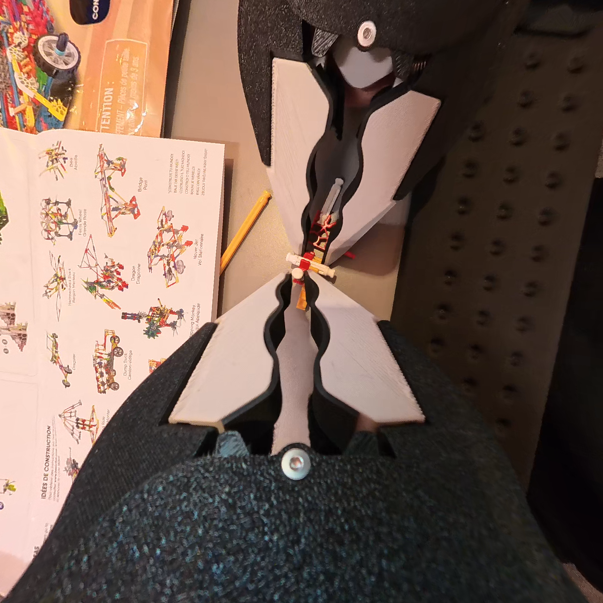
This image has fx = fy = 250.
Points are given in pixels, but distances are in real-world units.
Please determine how far apart the spot at (10,199) and the spot at (458,151) are.
=> approx 30.5 centimeters
distance from camera to the spot at (208,6)?
=> Approximately 17.7 centimeters.
Estimate depth: the spot at (458,151).
=> 15.2 centimeters, roughly.
